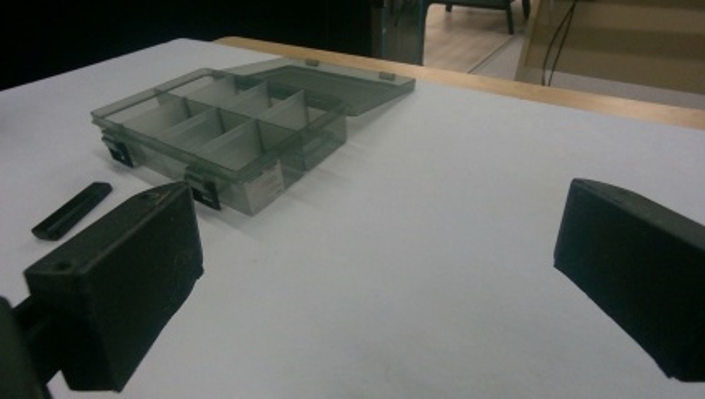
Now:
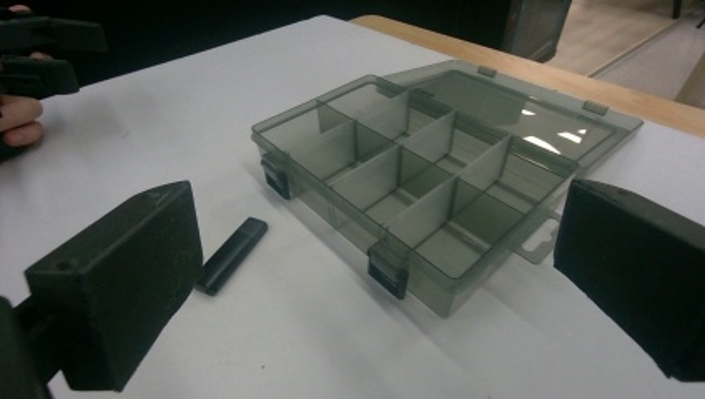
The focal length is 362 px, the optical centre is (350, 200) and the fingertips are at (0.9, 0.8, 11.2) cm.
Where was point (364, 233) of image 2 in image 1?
[181, 164]
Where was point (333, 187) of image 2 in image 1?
[156, 137]
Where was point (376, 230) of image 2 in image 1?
[189, 159]
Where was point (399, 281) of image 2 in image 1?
[208, 192]
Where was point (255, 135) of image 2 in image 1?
[97, 119]
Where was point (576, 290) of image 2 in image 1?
[351, 182]
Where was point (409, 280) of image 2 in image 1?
[218, 191]
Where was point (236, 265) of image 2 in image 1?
[81, 215]
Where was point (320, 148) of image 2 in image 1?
[153, 119]
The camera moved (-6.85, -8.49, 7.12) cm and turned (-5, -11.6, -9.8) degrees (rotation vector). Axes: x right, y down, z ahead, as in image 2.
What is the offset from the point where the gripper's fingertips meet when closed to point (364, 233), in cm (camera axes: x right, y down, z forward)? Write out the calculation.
In image 1: (181, 164)
Lens distortion: small
Without the rotation = (181, 164) rotated by (5, 11.6, 9.8) degrees = (272, 114)
Parallax in y = 114 − 233 = -119 px
Pixels from centre = 114 − 200 = -86 px
Depth = (focal length × move down − pixels from centre × move ahead) ÷ parallax = (362 × (-8.49) − (-86) × 7.12) ÷ (-119) = (-3073.38 − (-612.32)) ÷ (-119) = -2461.06 ÷ (-119) = 20.7 cm
Right of the camera = (x − centre x) × depth ÷ focal length = (364 − 350) × 20.7 ÷ 362 = 0.8 cm
Down from the camera = (y − centre y) × depth ÷ focal length = (233 − 200) × 20.7 ÷ 362 = 1.9 cm
Offset = (right, down, depth) − fingertips = (0.8, 1.9, 20.7) − (0.9, 0.8, 11.2) = (-0.1, 1.1, 9.5) cm
Between the fingers? no
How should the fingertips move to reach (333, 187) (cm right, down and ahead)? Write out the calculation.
In image 1: (156, 137)
Lens distortion: small
Without the rotation = (156, 137) rotated by (5, 11.6, 9.8) degrees = (254, 86)
Parallax in y = 86 − 187 = -101 px
Pixels from centre = 86 − 200 = -114 px
Depth = (focal length × move down − pixels from centre × move ahead) ÷ parallax = (362 × (-8.49) − (-114) × 7.12) ÷ (-101) = (-3073.38 − (-811.68)) ÷ (-101) = -2261.7 ÷ (-101) = 22.4 cm
Right of the camera = (x − centre x) × depth ÷ focal length = (333 − 350) × 22.4 ÷ 362 = -1.1 cm
Down from the camera = (y − centre y) × depth ÷ focal length = (187 − 200) × 22.4 ÷ 362 = -0.8 cm
Offset = (right, down, depth) − fingertips = (-1.1, -0.8, 22.4) − (0.9, 0.8, 11.2) = (-2.0, -1.6, 11.2) cm
Between the fingers? no
